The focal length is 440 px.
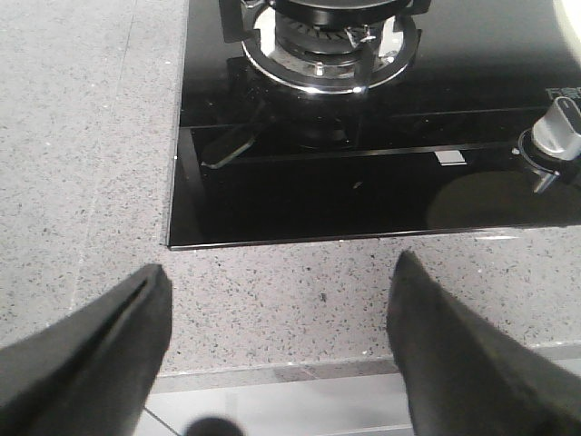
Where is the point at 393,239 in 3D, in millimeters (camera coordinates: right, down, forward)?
(76, 31, 329)

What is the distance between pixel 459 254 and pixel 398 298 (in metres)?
0.23

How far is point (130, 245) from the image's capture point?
0.32 metres

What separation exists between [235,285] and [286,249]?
45mm

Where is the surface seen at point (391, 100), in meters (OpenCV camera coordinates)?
(0.093, -0.090, 0.415)

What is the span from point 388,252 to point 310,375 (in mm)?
103

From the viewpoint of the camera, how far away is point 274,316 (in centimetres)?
29.4

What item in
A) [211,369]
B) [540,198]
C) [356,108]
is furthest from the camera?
[356,108]

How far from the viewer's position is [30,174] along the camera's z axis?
0.36 m

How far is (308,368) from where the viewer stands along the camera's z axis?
0.28m

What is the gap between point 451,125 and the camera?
0.40 meters

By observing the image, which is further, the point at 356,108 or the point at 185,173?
the point at 356,108

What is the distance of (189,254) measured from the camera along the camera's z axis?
320mm

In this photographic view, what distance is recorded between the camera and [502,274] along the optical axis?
0.31 metres

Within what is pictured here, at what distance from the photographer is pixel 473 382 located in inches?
3.06

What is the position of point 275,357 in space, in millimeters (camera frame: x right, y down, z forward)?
(-10, 100, 279)

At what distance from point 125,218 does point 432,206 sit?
0.770ft

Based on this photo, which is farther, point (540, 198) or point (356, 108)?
point (356, 108)

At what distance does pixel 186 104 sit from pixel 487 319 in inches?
11.90

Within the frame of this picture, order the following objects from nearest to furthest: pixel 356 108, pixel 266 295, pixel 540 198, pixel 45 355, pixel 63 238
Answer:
1. pixel 45 355
2. pixel 266 295
3. pixel 63 238
4. pixel 540 198
5. pixel 356 108

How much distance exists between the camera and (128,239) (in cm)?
32.7

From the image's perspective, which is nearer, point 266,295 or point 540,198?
point 266,295

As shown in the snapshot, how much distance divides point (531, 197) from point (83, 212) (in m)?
0.35
